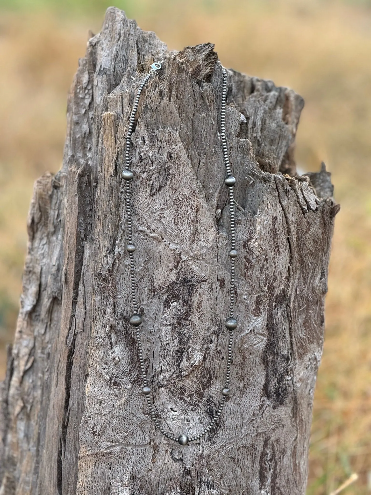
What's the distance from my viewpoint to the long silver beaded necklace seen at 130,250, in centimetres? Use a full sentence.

From where the picture was taken, the long silver beaded necklace seen at 130,250 is about 44.3 centimetres away.

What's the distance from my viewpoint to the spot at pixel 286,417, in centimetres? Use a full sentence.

From where the picture was taken, the spot at pixel 286,417 is about 47.0 centimetres away.

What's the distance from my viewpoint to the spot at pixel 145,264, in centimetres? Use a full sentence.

From where the picture was taken, the spot at pixel 145,264 is about 45.1 centimetres away.

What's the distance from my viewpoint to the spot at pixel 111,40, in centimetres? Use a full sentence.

From where the picture was taken, the spot at pixel 111,40 is about 48.7 centimetres away.

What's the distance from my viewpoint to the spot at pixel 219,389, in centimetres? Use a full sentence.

From where the picture was taken, the spot at pixel 219,389 is about 46.3 centimetres away.

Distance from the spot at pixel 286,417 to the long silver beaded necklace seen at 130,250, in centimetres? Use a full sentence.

The long silver beaded necklace seen at 130,250 and the spot at pixel 286,417 sit about 16.8 centimetres from each other.

